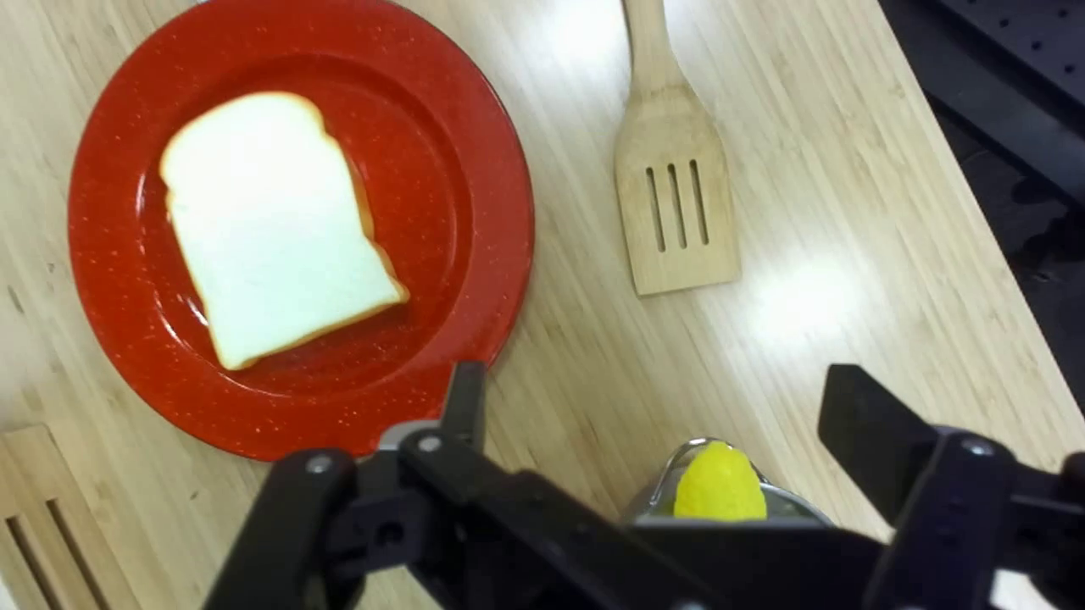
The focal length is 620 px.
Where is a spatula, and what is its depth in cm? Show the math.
Location: (668, 153)
Opposite edges: (616, 150), (717, 134)
Span in pixels = √((717 - 616)² + (150 - 134)²) = 102 px
True span ≈ 5.5 cm
Distance from the camera = focal length × true span / span in pixels = 620 × 5.5 / 102 = 33.4 cm
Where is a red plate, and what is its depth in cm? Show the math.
Location: (344, 52)
Opposite edges: (69, 230), (532, 230)
Span in pixels = 532 - 69 = 463 px
True span ≈ 25.8 cm
Distance from the camera = focal length × true span / span in pixels = 620 × 25.8 / 463 = 34.5 cm
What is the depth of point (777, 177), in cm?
34.0
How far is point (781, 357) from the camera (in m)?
0.343
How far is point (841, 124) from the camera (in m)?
0.336
